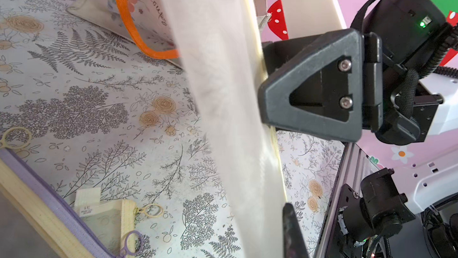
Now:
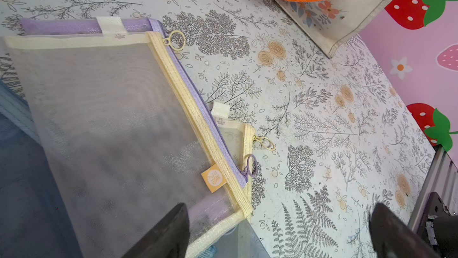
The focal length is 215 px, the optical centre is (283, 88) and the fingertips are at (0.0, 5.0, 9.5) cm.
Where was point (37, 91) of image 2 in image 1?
out of view
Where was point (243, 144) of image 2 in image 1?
[121, 223]
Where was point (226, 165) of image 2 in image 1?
out of view
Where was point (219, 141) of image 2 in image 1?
[83, 236]
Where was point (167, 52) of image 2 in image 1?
out of view
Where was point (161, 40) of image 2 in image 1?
out of view
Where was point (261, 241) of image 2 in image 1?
out of view
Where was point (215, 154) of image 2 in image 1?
[74, 254]
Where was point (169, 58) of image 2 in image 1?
[3, 164]
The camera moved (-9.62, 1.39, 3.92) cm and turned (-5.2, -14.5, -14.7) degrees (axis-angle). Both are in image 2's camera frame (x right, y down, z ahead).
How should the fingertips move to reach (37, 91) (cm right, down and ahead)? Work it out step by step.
Same point in image 1: out of view, so can't triangulate
Depth by eye ≈ 18.2 cm
Right of the camera ≈ -20.9 cm
Down from the camera ≈ 0.1 cm
From the fingertips = (right, down, depth) − fingertips = (-20.9, 0.1, 18.2) − (0.0, 5.0, 9.5) = (-20.9, -4.9, 8.7) cm
Between the fingers? no
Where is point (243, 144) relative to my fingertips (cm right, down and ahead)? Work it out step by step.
Same point in image 1: (121, 223)
Lens distortion: small
With the camera's turn undone = (121, 223) rotated by (5.2, 14.5, 14.7) degrees = (178, 150)
Parallax in x = 178 − 243 = -65 px
Pixels from centre = 178 − 283 = -105 px
Depth = (focal length × move right − pixels from centre × move ahead) ÷ parallax = (215 × (-9.62) − (-105) × 3.92) ÷ (-65) = (-2068.3 − (-411.6)) ÷ (-65) = -1656.7 ÷ (-65) = 25.5 cm
Right of the camera ≈ -4.7 cm
Down from the camera ≈ 6.1 cm
From the fingertips = (right, down, depth) − fingertips = (-4.7, 6.1, 25.5) − (0.0, 5.0, 9.5) = (-4.7, 1.1, 16.0) cm
Between the fingers? no
